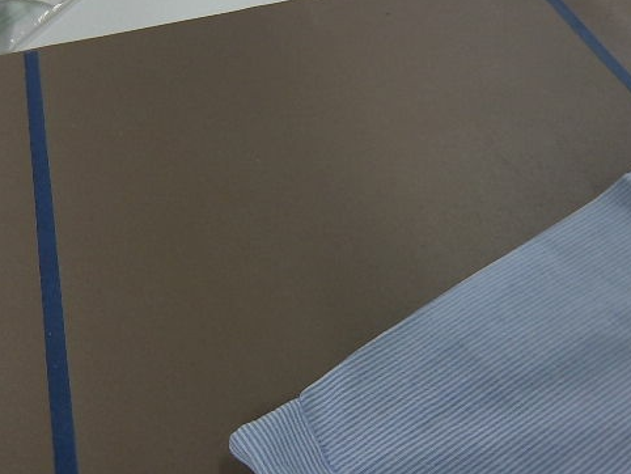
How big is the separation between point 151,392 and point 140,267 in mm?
73

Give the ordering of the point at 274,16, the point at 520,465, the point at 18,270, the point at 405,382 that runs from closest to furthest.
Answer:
the point at 520,465
the point at 405,382
the point at 18,270
the point at 274,16

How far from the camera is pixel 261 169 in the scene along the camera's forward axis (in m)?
0.38

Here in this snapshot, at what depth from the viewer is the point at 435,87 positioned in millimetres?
426

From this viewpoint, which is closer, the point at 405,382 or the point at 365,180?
the point at 405,382

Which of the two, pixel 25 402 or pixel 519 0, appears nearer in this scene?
pixel 25 402

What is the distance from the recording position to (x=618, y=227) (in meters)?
0.36

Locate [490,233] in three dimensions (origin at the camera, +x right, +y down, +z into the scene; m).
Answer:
(0.102, -0.002, 0.356)

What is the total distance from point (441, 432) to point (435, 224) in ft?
0.41

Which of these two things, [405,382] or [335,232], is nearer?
[405,382]

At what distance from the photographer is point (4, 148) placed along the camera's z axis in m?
0.39

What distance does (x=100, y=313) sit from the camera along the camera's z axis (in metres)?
0.32

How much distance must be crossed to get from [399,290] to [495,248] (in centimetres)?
6.4

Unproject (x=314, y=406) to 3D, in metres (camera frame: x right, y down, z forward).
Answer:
(0.000, 0.081, 0.294)

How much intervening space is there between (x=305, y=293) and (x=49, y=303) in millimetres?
138

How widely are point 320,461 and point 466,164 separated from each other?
20.6cm

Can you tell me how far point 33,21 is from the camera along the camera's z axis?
0.62 m

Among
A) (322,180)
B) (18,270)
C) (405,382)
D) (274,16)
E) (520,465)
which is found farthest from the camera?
(274,16)

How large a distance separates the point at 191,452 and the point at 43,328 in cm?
10.5

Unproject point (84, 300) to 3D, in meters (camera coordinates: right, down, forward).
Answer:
(-0.124, 0.034, 0.328)

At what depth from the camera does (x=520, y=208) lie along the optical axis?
0.37 m

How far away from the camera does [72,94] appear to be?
0.42m

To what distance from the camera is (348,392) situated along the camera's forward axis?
0.30 meters
